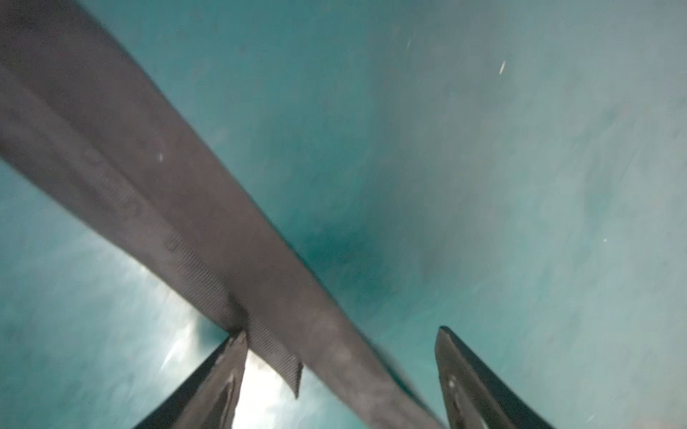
- Should the jaws be shifted right to match up with the ribbon located at column 186, row 207?
A) No
B) Yes
- A
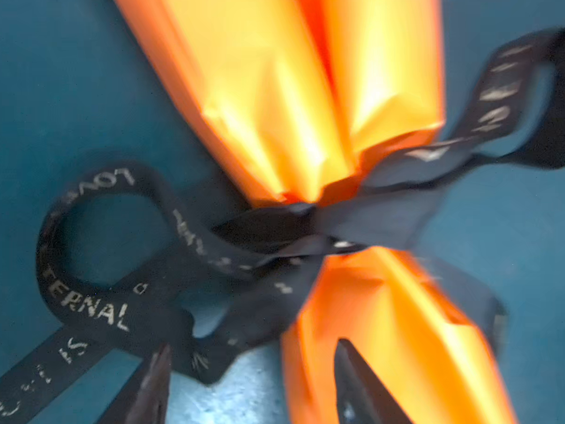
- Should the jaws be shifted right to match up with the black lettered ribbon located at column 89, row 305?
A) No
B) Yes
- A
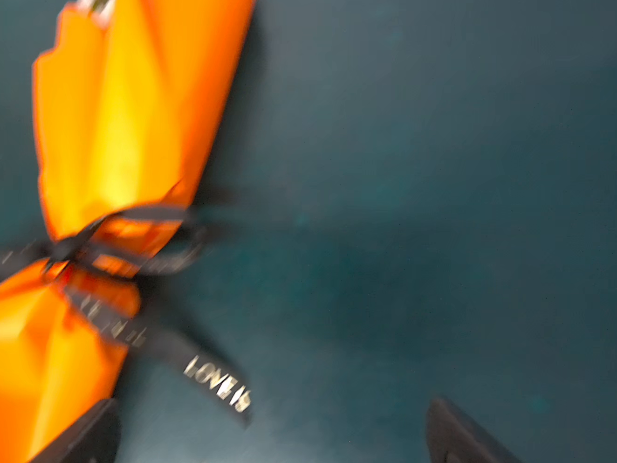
- Should the jaws be shifted right to match up with the black lettered ribbon located at column 120, row 252?
A) No
B) Yes
- A
